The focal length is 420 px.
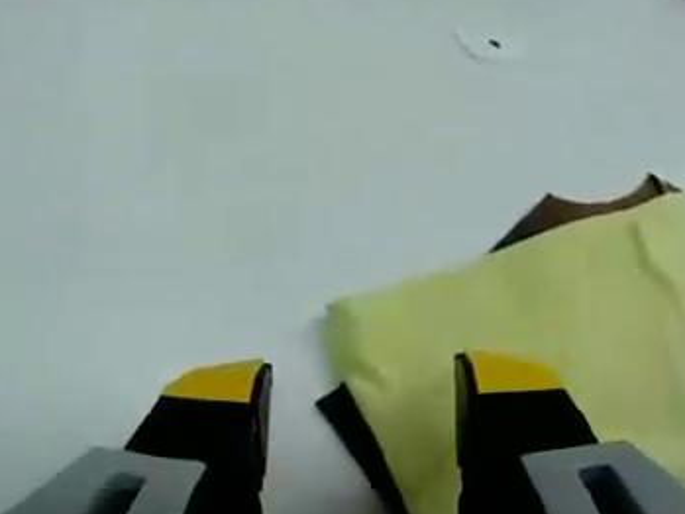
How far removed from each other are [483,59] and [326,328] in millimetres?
229

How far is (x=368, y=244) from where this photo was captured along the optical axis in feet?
0.58

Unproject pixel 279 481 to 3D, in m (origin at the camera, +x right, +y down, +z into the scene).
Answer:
(-0.021, 0.078, 0.126)

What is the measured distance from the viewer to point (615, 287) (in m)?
0.17

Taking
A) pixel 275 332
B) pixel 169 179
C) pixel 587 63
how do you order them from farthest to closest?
pixel 587 63 > pixel 169 179 > pixel 275 332

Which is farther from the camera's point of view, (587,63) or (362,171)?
(587,63)

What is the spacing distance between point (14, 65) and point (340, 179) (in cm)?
22.7

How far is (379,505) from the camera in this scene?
0.416ft

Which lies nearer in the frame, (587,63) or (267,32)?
(267,32)

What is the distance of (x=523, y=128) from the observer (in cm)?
23.4

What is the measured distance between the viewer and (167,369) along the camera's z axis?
0.447 feet

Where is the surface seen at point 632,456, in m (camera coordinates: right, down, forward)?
(0.052, 0.040, 0.057)

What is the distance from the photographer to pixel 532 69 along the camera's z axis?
274 millimetres

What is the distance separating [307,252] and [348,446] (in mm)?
78

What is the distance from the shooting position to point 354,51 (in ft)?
0.79

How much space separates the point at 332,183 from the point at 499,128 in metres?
0.12

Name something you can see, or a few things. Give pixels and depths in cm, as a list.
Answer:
- white table (201, 79): 20.5 cm
- garment (605, 361): 15.5 cm

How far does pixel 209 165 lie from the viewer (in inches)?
7.07
